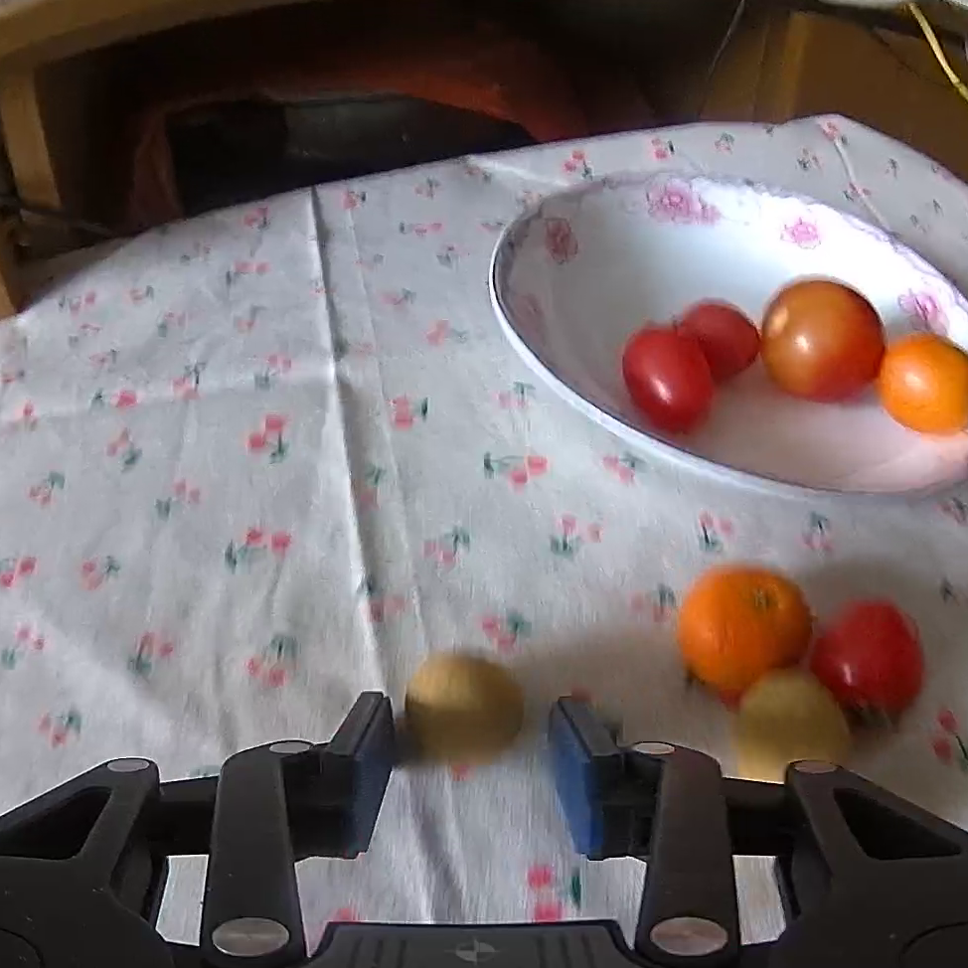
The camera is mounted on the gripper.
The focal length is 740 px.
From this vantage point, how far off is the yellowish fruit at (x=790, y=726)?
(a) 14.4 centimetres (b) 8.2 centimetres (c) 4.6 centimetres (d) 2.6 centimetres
(a) 14.4 centimetres
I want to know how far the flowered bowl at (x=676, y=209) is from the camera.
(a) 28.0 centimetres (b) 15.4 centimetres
(a) 28.0 centimetres
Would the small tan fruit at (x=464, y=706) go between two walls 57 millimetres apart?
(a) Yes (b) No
(a) Yes
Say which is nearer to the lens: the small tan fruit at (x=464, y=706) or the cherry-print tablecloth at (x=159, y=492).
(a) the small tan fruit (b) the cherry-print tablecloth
(a) the small tan fruit
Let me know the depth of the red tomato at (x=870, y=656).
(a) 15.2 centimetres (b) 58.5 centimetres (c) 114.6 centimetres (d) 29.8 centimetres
(a) 15.2 centimetres
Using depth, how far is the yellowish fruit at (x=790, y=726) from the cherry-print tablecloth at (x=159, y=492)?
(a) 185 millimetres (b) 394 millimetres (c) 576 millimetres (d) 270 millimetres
(a) 185 millimetres
